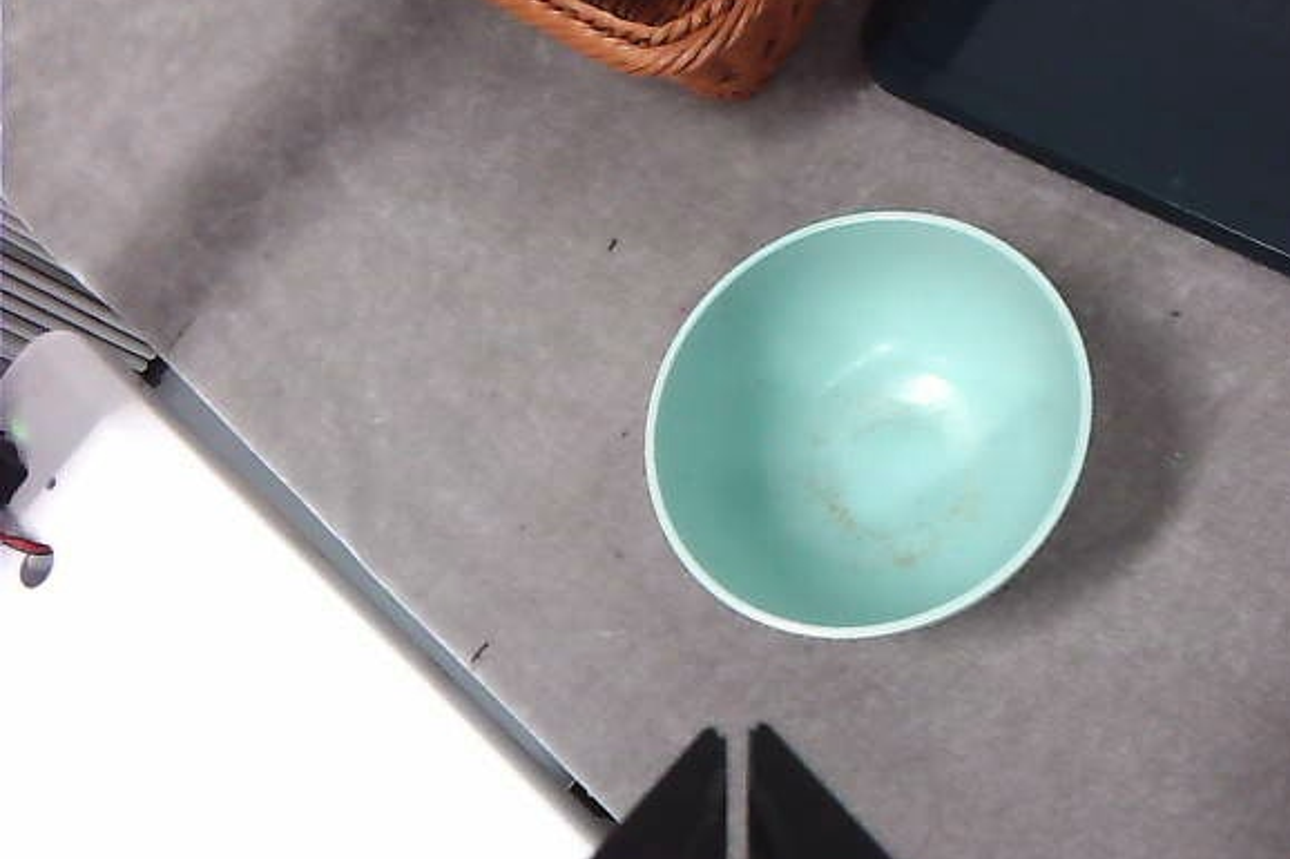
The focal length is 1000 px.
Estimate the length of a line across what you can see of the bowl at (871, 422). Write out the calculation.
Actual size ~ 12.2 cm
Opposite edges: (646, 426), (1090, 426)
Size in pixels = 1090 - 646 = 444 px
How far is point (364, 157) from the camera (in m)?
0.436
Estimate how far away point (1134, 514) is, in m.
0.289
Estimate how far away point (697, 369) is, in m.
0.305
